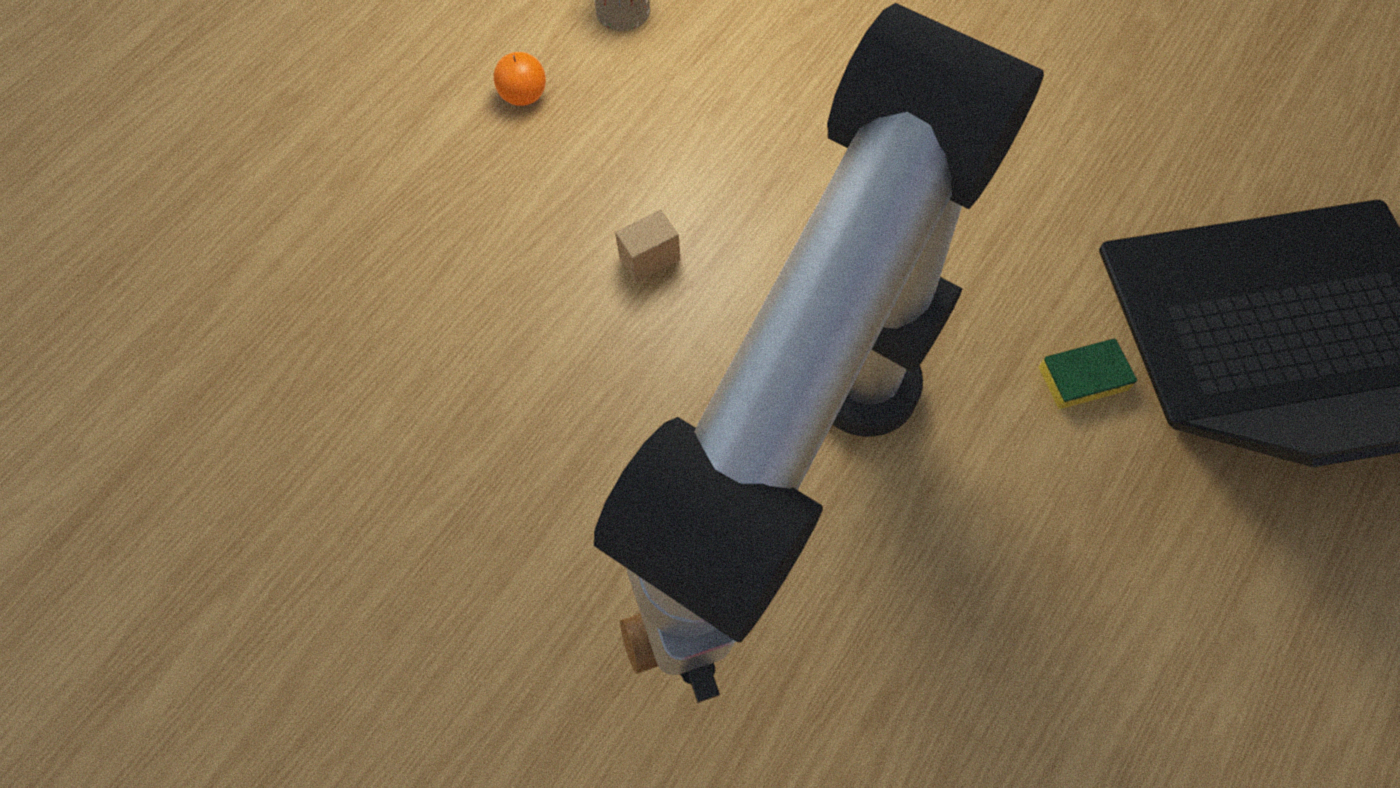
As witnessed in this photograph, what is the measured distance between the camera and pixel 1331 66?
1.255 metres

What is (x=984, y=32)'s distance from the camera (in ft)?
4.234

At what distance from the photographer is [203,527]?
3.358ft

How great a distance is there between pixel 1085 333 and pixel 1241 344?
0.167 metres

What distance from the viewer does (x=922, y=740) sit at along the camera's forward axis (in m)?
0.922

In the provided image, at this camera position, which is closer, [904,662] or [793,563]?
[793,563]

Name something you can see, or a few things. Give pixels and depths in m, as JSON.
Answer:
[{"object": "sponge", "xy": [1087, 373], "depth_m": 1.051}]

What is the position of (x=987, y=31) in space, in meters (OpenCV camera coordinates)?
(0.384, -0.485, 1.291)

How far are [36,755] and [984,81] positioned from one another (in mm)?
1032

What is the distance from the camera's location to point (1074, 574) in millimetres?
985

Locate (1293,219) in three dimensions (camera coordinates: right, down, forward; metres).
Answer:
(0.703, -0.207, 1.144)

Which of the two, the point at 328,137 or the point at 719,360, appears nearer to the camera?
the point at 719,360

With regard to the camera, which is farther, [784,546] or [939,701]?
[939,701]

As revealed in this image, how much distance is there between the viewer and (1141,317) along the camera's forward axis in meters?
1.094

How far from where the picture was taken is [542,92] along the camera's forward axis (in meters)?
1.235

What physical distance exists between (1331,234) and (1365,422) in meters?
0.326

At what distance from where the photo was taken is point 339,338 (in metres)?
1.115

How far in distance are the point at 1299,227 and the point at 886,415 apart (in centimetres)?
56.7
